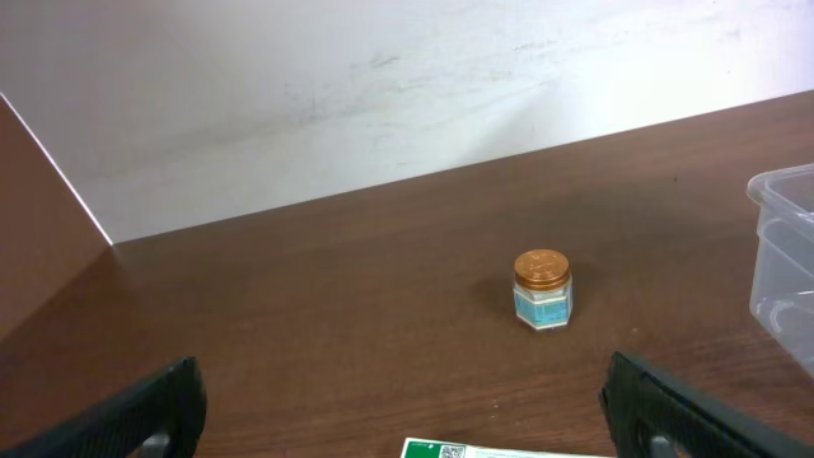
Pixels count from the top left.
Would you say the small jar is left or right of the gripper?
right

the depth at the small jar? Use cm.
30.3 centimetres

